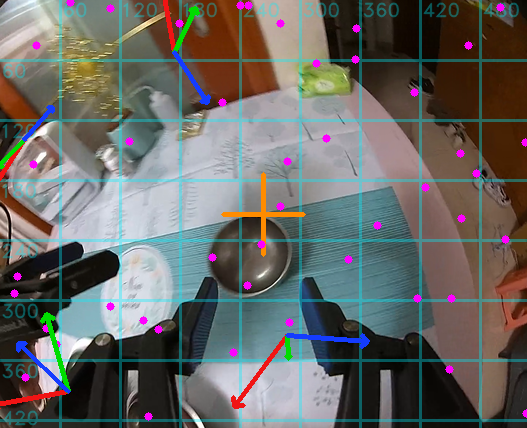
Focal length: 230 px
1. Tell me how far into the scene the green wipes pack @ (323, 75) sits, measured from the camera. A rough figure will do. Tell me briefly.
Close to 47 centimeters.
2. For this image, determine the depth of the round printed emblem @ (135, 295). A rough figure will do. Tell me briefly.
35 centimeters, roughly.
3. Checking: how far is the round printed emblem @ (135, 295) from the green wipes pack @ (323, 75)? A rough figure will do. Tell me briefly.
Estimated: 64 centimeters.
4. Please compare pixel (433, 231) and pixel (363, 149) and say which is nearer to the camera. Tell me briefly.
Should be pixel (433, 231).
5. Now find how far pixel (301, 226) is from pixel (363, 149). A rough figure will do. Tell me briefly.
About 20 centimeters, straight-line.
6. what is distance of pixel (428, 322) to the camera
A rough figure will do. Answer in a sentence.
Pixel (428, 322) sits about 22 centimeters away.
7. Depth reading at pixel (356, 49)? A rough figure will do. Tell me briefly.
Around 219 centimeters.
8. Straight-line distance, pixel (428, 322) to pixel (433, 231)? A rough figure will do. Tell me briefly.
~14 centimeters
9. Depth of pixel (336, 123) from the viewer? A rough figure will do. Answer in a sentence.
I'd estimate 44 centimeters.
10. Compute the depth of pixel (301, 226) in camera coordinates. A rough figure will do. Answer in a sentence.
It's about 34 centimeters away.
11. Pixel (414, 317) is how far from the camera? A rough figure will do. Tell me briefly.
Close to 23 centimeters.
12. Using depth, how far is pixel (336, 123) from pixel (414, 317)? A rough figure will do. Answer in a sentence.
It comes to 40 centimeters.
